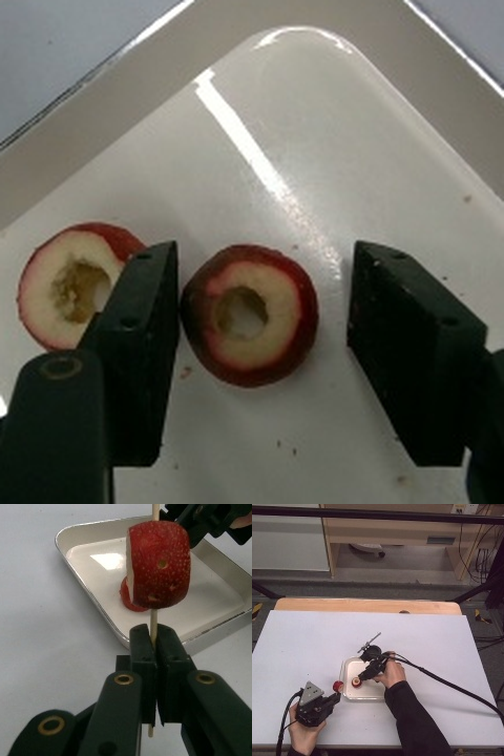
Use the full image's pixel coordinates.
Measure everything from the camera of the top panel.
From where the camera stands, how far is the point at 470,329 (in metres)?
0.07

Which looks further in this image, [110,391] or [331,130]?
[331,130]

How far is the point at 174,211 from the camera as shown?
0.12m

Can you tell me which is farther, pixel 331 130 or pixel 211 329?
pixel 331 130

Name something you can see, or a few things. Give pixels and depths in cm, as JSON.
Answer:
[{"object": "white rectangular tray", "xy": [426, 144], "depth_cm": 12.1}]

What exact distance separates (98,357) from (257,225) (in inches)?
2.43

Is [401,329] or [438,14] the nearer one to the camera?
[401,329]

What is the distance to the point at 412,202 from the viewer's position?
11.9cm

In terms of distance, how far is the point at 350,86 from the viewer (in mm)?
125

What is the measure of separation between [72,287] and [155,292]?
0.115 feet

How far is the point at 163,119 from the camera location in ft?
0.42

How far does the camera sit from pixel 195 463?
4.49 inches

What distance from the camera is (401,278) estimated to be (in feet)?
0.27

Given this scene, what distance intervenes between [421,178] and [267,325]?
0.171 feet

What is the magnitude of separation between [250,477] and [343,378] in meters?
0.03

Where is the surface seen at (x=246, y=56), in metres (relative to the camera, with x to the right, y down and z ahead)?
(-0.002, -0.050, 0.129)

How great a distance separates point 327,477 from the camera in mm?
111

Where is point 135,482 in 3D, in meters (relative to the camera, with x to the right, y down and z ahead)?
(-0.027, 0.053, 0.114)
